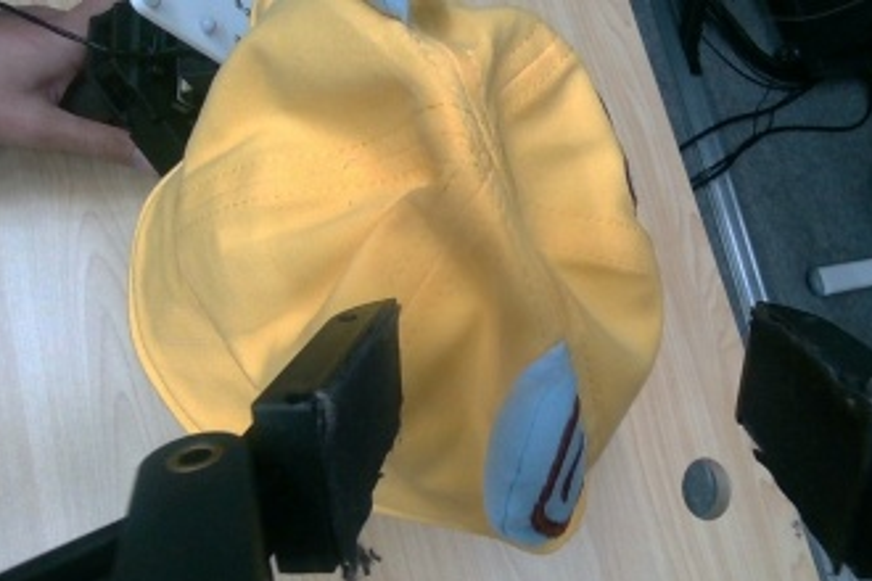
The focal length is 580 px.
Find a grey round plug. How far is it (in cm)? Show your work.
Location: (706, 484)
Edge pixels: (706, 458), (706, 518)
Size in the image = 518 - 458 = 60 px
Real size ≈ 4.9 cm
Distance = focal length · real size / size in the image = 580 · 4.9 / 60 = 47.4 cm
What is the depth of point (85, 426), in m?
0.333
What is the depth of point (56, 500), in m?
0.321
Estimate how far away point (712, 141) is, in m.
1.406
